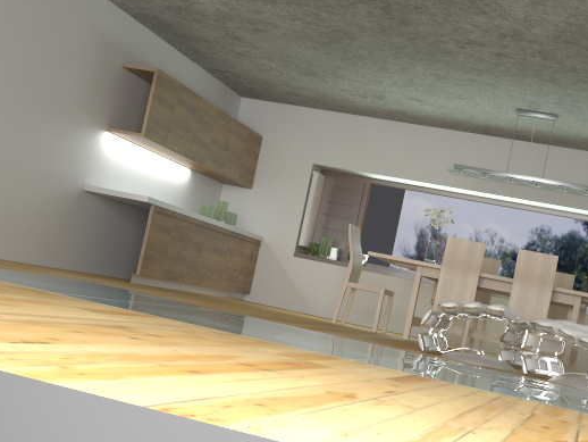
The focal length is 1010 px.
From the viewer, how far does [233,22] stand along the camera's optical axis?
29.4ft

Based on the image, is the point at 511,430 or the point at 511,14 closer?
the point at 511,430

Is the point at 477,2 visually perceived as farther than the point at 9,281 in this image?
Yes

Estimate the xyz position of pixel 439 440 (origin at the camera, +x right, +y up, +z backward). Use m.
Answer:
(0.30, -0.45, -2.03)

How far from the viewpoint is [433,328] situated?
7.10 metres

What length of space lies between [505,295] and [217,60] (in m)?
3.89

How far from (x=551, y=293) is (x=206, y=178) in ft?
15.3

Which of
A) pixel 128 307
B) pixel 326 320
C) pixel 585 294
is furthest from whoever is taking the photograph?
pixel 326 320

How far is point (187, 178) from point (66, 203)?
8.34 feet

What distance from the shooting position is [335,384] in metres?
2.85

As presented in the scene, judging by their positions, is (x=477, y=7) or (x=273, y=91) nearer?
(x=477, y=7)

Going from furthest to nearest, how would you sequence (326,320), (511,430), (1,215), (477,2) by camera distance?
(326,320), (1,215), (477,2), (511,430)

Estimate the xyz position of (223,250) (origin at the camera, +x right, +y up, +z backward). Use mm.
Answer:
(-780, -327, -11109)

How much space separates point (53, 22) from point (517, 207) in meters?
5.91

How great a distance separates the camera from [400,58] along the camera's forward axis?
8969mm

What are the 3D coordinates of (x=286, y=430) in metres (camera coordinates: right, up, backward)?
(-0.01, -0.36, -1.72)

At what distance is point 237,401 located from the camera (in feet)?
6.51

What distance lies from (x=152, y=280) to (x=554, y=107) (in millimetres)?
4179

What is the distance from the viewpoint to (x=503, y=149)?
37.8 ft

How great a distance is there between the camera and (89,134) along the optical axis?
9235 mm

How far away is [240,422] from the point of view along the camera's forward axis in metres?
1.70

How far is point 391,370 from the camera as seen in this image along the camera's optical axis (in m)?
4.05

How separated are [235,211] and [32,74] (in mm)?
4499
